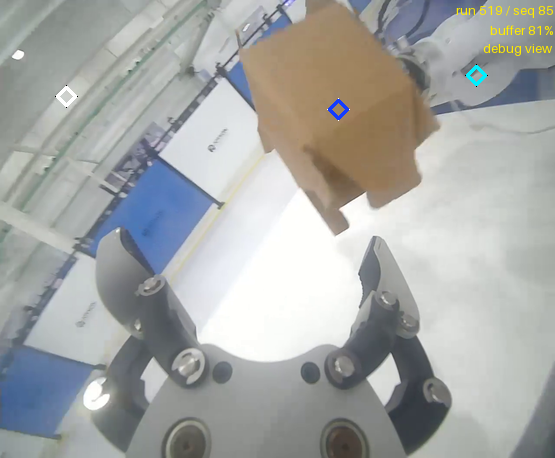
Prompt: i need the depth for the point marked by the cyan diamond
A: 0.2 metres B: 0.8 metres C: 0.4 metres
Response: A

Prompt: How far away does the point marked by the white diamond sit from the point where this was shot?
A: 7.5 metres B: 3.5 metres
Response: B

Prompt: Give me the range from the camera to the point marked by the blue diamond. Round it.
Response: 0.1 metres

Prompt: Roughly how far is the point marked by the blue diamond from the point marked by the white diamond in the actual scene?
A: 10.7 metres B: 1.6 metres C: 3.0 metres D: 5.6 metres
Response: D

